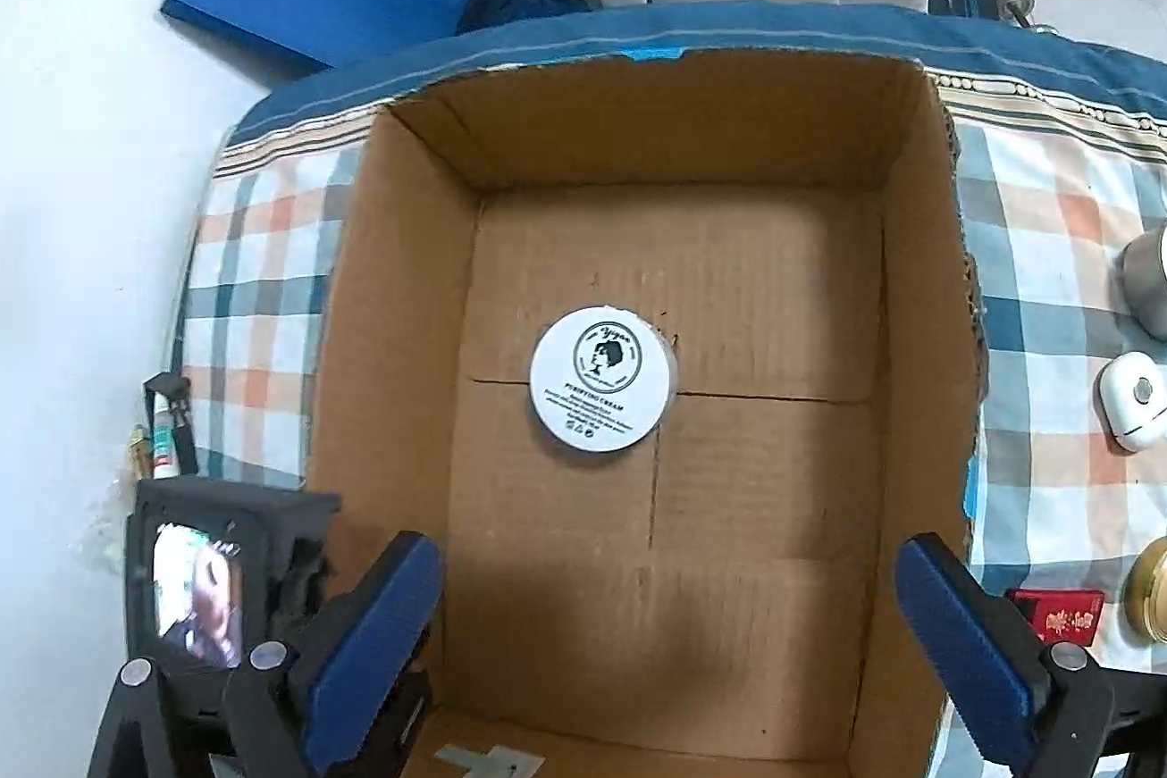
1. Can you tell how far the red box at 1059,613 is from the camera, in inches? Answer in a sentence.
Along the camera's viewing axis, the red box at 1059,613 is 9.0 in out.
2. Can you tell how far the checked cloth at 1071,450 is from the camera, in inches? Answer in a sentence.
Along the camera's viewing axis, the checked cloth at 1071,450 is 9.6 in out.
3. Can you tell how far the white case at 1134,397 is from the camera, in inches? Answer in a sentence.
Along the camera's viewing axis, the white case at 1134,397 is 9.1 in out.
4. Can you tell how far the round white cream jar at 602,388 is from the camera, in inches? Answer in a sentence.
Along the camera's viewing axis, the round white cream jar at 602,388 is 10.1 in out.
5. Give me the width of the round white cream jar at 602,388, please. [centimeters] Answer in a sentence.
The span of the round white cream jar at 602,388 from edge to edge is 7.0 cm.
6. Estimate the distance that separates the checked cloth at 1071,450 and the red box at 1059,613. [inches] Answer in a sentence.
The checked cloth at 1071,450 and the red box at 1059,613 sit about 3.6 in from each other.
